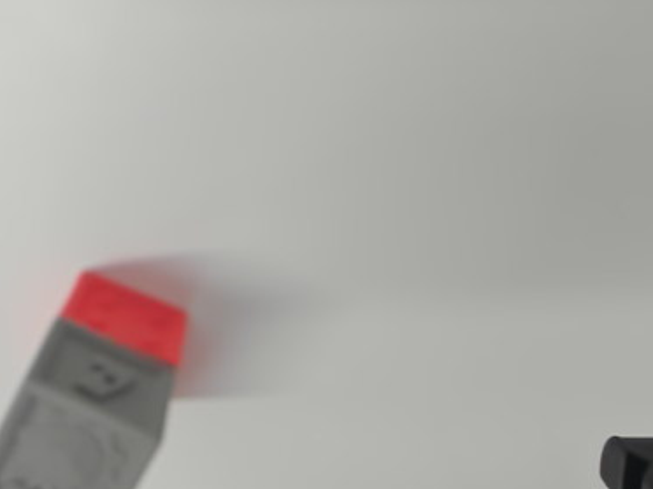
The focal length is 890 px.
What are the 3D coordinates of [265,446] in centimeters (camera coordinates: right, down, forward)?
(-3.1, 10.1, 44.9)

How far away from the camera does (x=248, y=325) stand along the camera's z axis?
42.6 centimetres

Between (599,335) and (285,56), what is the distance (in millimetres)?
201

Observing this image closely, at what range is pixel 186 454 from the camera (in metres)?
0.448

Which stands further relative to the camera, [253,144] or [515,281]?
[515,281]

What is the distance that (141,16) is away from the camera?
14.76 inches

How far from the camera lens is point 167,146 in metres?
0.394

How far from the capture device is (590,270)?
42.7cm

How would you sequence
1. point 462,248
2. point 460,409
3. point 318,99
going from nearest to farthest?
point 318,99, point 462,248, point 460,409

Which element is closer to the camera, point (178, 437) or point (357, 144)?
point (357, 144)

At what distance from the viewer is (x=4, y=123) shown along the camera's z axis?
38.6cm

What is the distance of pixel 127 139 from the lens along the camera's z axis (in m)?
0.392

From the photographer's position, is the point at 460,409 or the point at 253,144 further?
the point at 460,409

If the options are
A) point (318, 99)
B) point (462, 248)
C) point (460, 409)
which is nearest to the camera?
point (318, 99)

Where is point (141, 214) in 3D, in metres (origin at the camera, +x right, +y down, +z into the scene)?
(-0.085, -0.014, 0.404)

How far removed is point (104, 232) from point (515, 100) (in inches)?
7.66

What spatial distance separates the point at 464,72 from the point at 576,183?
2.90 inches

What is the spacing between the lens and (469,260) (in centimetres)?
42.1

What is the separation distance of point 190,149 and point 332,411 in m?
0.149

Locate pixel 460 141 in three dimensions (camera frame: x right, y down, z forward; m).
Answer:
(0.060, -0.046, 0.402)

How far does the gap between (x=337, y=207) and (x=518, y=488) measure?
177 mm

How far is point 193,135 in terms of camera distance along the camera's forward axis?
39.4cm

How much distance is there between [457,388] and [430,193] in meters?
0.101
